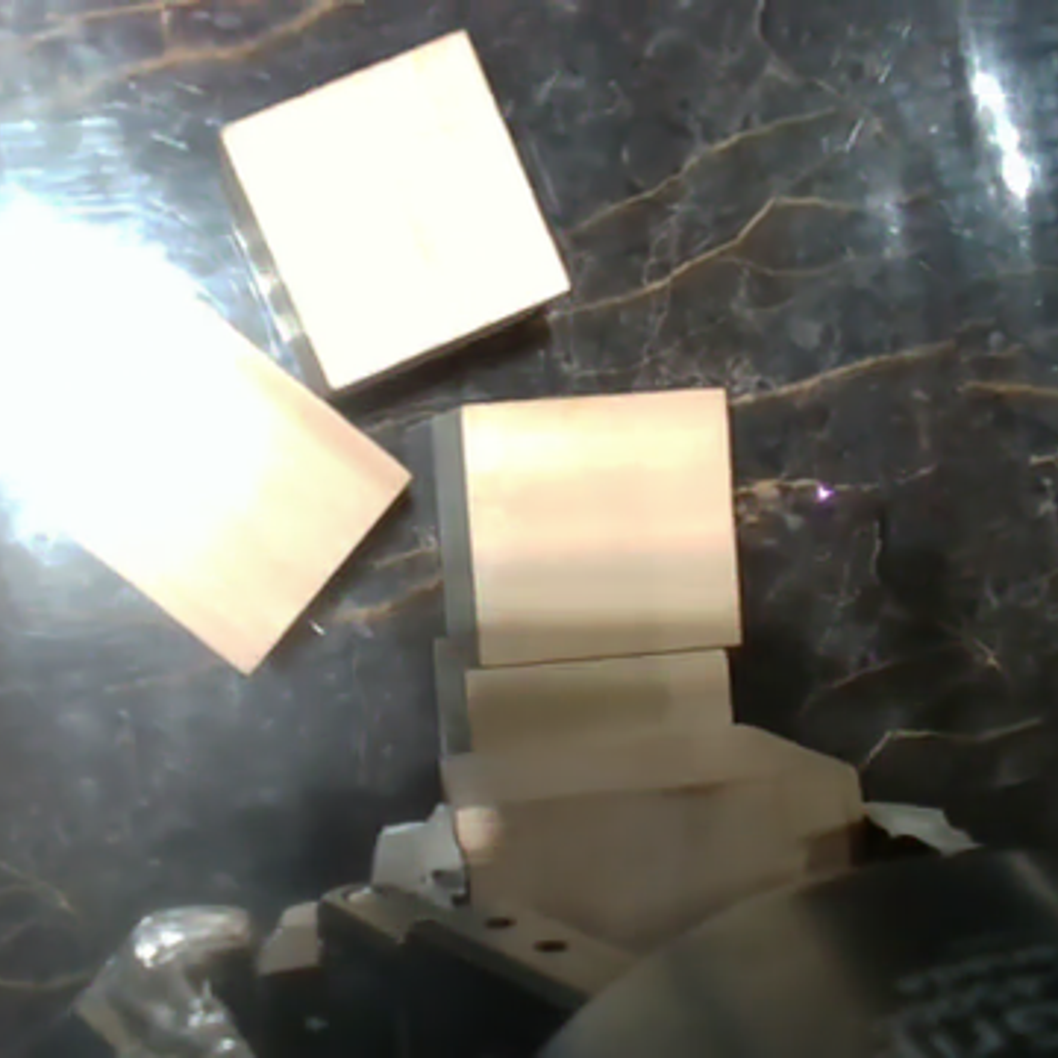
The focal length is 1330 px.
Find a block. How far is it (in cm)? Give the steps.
Pixel: (395, 218)
Edge pixels: (338, 79), (449, 345)
Span in the image = √((449 - 338)² + (345 - 79)²) = 288 px
True span ≈ 6.2 cm
Depth = focal length × true span / span in the image = 1330 × 6.2 / 288 = 28.6 cm
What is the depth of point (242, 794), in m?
0.35
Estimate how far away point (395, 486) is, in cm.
29.1
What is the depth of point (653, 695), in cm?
29.9
